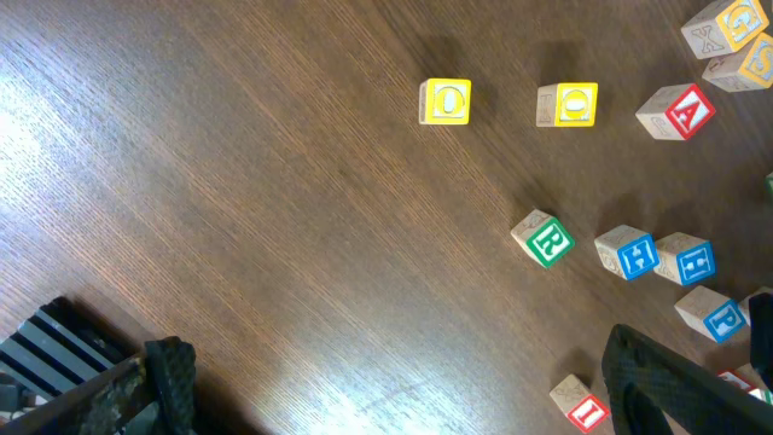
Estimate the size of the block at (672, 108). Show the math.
Physical size ≈ 4.2 cm
Edges: (656, 92), (695, 132)
Size in pixels = √((695 − 656)² + (132 − 92)²) = 56 px
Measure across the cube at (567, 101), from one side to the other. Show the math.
Physical size ≈ 3.0 cm
Edges: (567, 82), (567, 126)
Size in pixels = 126 − 82 = 44 px
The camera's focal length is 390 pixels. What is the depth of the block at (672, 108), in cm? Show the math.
Distance = focal length × physical size ÷ size in pixels = 390 × 4.2 ÷ 56 = 29.2 cm
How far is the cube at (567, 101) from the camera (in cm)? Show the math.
Distance = focal length × physical size ÷ size in pixels = 390 × 3.0 ÷ 44 = 26.6 cm
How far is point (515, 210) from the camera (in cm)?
32.5
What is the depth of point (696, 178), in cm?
33.2
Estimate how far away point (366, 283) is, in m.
0.328
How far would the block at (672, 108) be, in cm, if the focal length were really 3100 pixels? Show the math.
Distance = focal length × physical size ÷ size in pixels = 3100 × 4.2 ÷ 56 = 232.5 cm
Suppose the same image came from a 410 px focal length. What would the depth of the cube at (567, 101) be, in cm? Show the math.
Distance = focal length × physical size ÷ size in pixels = 410 × 3.0 ÷ 44 = 28.0 cm
